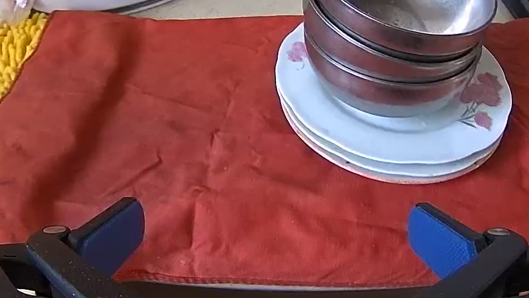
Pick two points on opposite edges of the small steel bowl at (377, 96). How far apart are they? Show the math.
Actual size ≈ 9.0 cm
Edge pixels: (315, 70), (461, 92)
Apparent size = √((461 - 315)² + (92 - 70)²) = 148 px
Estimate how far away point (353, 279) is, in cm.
21.2
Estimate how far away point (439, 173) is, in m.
0.237
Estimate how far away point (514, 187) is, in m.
0.246
